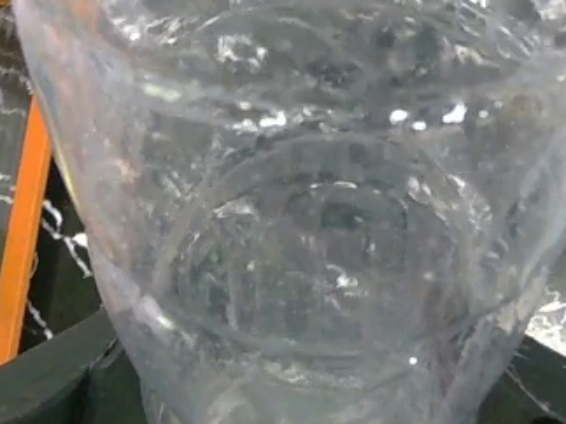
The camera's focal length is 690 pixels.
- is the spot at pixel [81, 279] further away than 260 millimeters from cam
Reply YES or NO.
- YES.
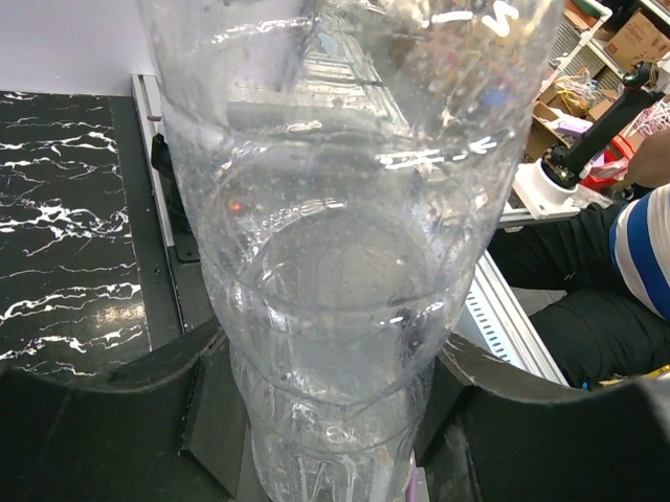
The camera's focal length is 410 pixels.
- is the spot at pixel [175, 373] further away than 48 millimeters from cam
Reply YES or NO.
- YES.
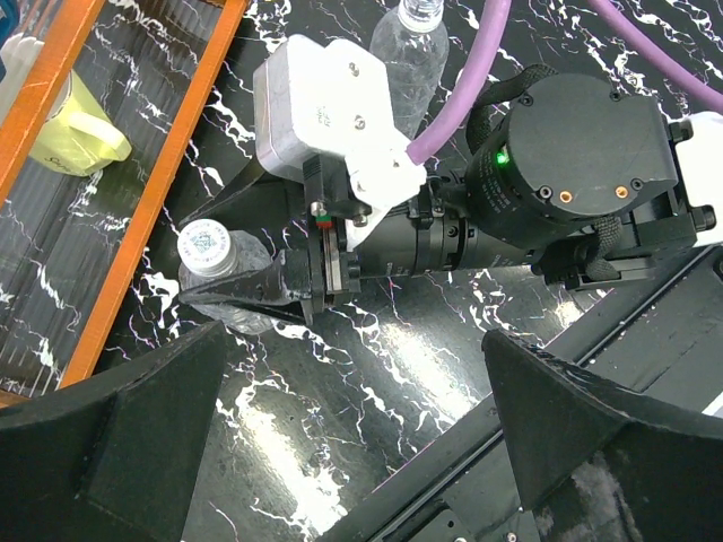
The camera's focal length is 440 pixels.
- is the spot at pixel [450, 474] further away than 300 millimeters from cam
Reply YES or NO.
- YES.
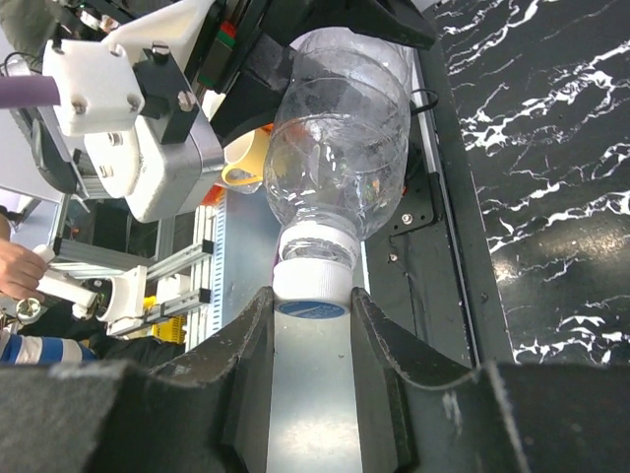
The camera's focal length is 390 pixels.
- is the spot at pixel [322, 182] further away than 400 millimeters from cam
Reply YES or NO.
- NO.
